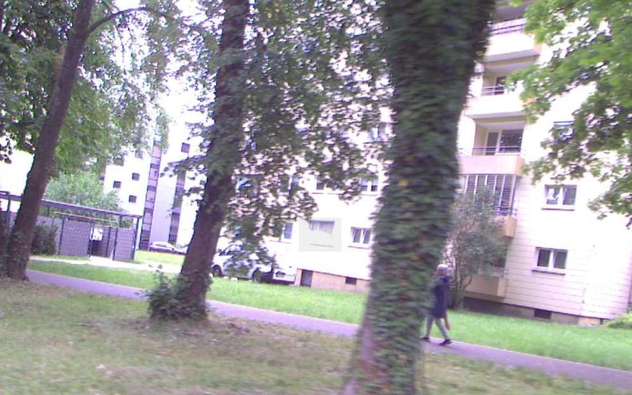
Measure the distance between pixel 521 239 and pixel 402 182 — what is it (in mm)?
22953

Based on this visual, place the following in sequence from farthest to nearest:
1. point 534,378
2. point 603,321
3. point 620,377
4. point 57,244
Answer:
point 57,244
point 603,321
point 620,377
point 534,378

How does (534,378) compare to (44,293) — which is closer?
(534,378)

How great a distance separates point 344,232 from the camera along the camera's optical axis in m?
32.7

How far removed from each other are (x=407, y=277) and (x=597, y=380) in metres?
6.87

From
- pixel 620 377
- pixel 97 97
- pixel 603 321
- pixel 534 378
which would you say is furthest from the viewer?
pixel 603 321

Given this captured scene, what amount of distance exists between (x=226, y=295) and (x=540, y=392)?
42.8ft

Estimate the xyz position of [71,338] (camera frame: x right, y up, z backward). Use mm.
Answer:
(-3438, -1916, -8676)

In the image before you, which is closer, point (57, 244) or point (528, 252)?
point (528, 252)

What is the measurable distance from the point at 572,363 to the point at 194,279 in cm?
799

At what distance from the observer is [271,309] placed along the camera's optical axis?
1690 cm

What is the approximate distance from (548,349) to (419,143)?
35.6 feet

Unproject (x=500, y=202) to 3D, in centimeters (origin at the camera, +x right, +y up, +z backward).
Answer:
(814, -21, -2719)

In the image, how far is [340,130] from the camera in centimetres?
933

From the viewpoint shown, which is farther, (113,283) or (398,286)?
(113,283)

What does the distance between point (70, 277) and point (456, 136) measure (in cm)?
1792

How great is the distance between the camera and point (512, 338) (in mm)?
16543

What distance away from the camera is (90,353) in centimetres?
758

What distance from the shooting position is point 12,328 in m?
8.62

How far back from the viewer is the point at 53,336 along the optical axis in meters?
8.53

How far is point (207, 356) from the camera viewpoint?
8.80 metres

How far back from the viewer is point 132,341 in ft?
30.1

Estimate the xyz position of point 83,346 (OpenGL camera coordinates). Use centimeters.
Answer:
(-308, -191, -816)
